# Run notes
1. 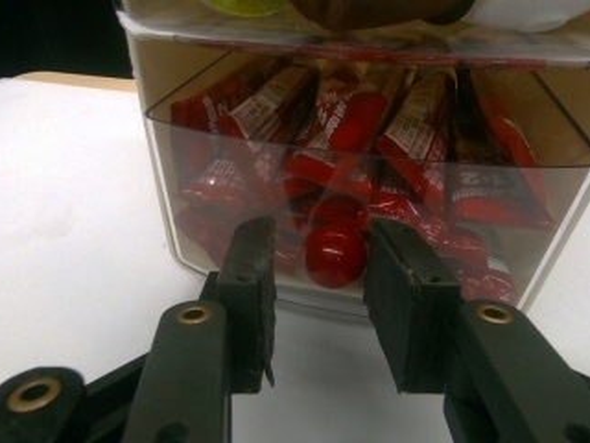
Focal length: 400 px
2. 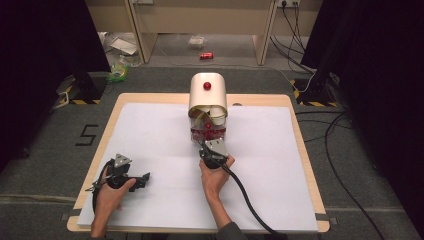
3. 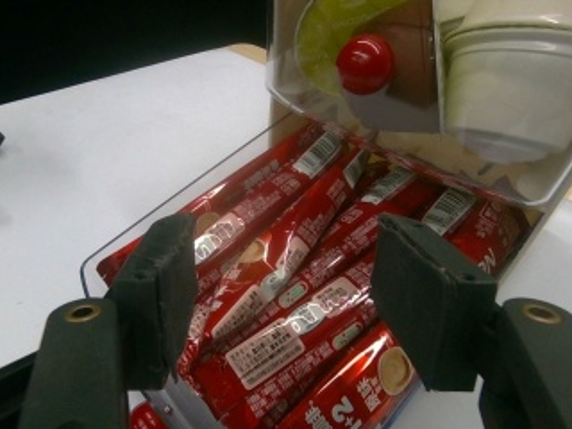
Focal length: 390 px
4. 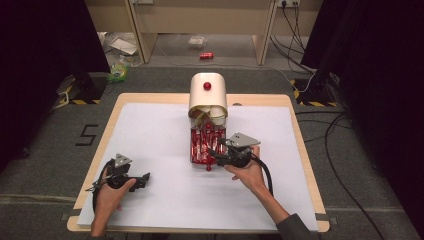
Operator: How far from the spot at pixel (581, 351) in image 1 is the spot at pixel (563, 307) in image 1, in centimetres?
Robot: 2.2 cm.
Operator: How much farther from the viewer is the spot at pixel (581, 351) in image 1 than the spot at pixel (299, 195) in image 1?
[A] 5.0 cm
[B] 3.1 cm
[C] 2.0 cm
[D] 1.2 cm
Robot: [A]
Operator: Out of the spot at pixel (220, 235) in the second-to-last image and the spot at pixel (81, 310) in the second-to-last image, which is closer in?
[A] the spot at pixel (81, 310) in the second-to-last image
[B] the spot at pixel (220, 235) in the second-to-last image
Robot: [A]
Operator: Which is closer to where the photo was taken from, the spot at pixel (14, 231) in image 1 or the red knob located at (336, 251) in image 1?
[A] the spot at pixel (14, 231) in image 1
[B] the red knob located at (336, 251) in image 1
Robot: [B]
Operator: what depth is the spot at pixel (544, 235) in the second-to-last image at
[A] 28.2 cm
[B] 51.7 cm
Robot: [A]
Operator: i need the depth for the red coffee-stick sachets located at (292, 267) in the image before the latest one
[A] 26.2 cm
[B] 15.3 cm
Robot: [B]
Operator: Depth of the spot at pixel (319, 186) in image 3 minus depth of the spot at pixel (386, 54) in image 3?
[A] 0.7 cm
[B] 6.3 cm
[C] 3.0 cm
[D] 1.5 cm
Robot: [B]
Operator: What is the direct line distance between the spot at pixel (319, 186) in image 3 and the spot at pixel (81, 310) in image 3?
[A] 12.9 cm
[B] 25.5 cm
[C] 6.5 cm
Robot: [A]
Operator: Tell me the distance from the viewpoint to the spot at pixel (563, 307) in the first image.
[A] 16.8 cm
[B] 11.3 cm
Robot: [A]
